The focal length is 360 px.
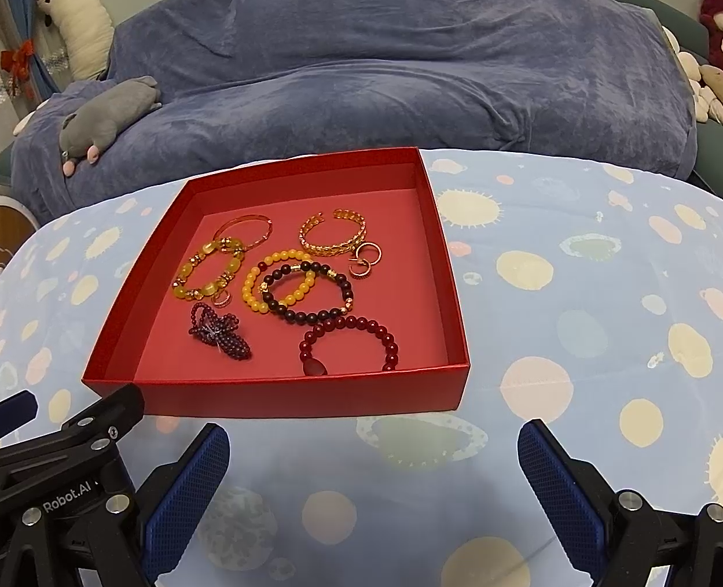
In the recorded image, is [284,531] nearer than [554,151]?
Yes

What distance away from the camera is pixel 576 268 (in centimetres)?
26.2

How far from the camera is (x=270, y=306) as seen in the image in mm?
253

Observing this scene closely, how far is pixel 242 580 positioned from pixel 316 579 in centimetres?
4.3

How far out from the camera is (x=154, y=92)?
103.7 cm

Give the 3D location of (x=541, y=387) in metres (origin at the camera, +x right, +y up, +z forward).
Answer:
(0.112, -0.057, 0.197)

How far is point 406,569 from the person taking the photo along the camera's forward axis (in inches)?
5.46

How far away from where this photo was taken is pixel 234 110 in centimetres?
83.5

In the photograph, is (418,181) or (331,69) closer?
(418,181)

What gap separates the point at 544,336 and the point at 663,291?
0.146 meters

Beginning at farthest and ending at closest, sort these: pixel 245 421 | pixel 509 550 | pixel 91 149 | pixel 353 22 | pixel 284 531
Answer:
pixel 353 22
pixel 91 149
pixel 245 421
pixel 284 531
pixel 509 550

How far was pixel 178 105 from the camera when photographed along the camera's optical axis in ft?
3.319

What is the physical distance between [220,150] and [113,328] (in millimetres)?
728

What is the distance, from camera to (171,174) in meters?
0.840

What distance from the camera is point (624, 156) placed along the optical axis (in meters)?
0.721

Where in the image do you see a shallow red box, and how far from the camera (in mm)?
[279, 398], 181 mm

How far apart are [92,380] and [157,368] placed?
0.063 meters

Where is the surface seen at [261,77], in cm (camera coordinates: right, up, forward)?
(-34.3, 74.4, 103.4)

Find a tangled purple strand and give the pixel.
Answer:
(219, 331)
